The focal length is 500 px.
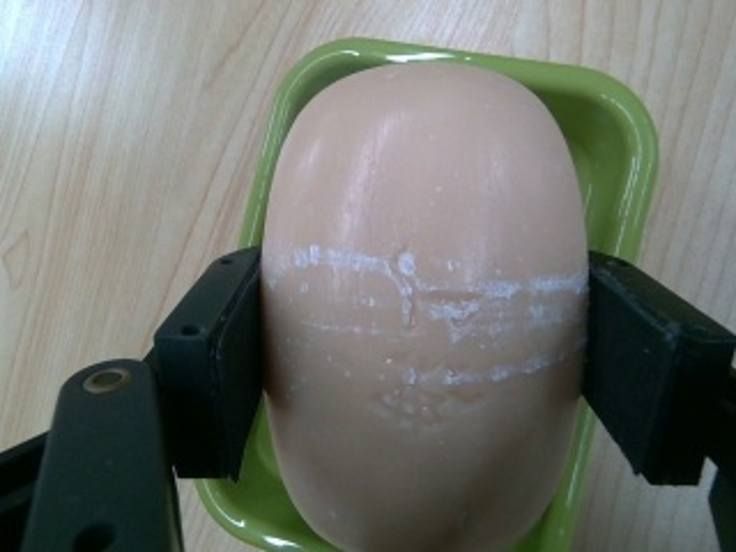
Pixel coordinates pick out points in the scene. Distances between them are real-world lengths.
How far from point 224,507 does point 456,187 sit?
0.321ft

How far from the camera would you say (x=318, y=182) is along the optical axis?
0.076 m

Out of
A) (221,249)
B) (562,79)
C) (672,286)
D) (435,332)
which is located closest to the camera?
(435,332)

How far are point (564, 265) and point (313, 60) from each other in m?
0.082

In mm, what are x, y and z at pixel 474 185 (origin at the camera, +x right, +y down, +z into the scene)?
(16, -13, 73)

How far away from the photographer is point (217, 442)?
0.070 metres

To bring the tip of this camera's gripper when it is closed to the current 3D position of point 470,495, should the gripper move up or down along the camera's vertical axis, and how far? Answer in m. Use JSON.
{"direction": "down", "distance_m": 0.026}

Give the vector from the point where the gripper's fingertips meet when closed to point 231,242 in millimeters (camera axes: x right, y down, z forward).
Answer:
(-55, -19, 53)

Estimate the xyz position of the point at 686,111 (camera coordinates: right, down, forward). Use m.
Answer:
(0.089, -0.046, 0.140)

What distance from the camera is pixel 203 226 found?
0.555 ft

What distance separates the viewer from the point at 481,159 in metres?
0.074

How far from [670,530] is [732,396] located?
89 mm

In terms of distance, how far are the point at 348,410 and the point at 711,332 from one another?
0.051 meters

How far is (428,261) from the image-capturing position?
0.230 feet

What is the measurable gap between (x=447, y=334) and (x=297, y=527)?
0.265 feet

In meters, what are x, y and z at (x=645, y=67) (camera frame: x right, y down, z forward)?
(0.079, -0.060, 0.142)

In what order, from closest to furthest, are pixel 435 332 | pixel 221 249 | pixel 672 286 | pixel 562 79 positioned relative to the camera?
pixel 435 332, pixel 562 79, pixel 672 286, pixel 221 249

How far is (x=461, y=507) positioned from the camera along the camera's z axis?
76mm

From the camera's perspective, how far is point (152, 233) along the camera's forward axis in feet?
0.569

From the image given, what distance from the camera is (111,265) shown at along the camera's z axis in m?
0.176

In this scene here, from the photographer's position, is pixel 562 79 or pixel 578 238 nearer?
pixel 578 238

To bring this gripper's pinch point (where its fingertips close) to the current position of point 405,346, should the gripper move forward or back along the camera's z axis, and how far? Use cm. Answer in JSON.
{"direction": "back", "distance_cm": 4.3}

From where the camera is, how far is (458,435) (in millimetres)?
72

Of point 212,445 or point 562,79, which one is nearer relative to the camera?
point 212,445

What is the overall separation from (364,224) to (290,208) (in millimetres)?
14

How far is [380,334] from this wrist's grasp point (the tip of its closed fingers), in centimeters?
4.3

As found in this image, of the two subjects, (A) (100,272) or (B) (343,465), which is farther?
(A) (100,272)
